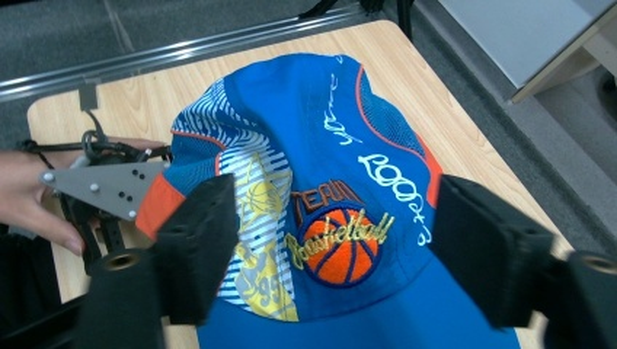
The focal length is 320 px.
What's the range from the camera to the blue basketball cap located at (341, 167)?
1) 23.0 cm 2) 13.6 cm
2
If I'm looking through this camera, how far away is the spot at (284, 89)?
1) 13.7 cm 2) 8.8 cm
1
Which is closer: the spot at (587, 21), the spot at (440, 38)?
1) the spot at (440, 38) 2) the spot at (587, 21)
2
